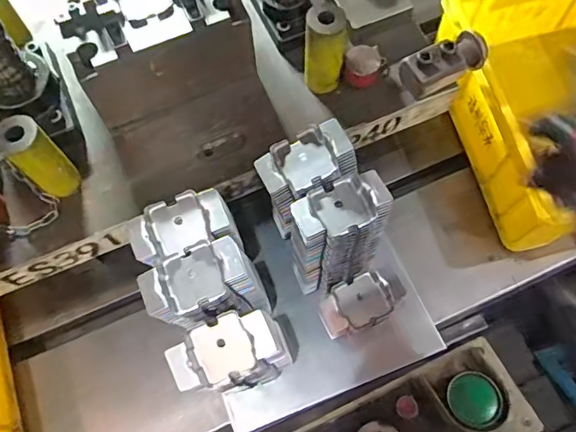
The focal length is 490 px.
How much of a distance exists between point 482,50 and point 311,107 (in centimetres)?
20.2

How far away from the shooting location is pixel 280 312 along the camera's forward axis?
1.976ft

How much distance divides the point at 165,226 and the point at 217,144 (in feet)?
0.415

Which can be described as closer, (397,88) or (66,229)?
(66,229)

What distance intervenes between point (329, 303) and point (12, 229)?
34.1 cm

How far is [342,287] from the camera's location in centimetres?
55.3

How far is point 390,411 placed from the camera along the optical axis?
26.51 inches

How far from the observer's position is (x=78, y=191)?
53.2 cm

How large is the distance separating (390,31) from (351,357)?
0.392 meters

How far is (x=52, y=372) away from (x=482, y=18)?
73.0 cm

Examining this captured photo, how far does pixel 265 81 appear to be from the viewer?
0.580 meters

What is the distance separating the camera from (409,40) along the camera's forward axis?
0.605 meters

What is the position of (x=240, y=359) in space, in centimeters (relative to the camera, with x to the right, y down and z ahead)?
(-4.1, 12.3, 42.1)

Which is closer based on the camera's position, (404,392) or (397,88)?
(397,88)

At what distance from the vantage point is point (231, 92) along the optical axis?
1.775 ft

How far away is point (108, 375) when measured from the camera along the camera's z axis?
0.589 meters

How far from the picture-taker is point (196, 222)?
465 millimetres

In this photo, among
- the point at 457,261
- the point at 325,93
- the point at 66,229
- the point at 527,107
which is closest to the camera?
the point at 66,229

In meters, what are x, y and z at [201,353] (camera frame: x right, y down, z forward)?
(-0.075, 0.119, 0.424)

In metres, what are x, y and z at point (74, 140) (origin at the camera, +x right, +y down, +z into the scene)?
(-0.237, -0.083, 0.552)

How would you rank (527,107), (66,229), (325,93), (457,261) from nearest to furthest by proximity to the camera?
(66,229) < (325,93) < (457,261) < (527,107)

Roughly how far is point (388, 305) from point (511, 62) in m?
0.448

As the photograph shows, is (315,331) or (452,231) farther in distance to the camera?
(452,231)
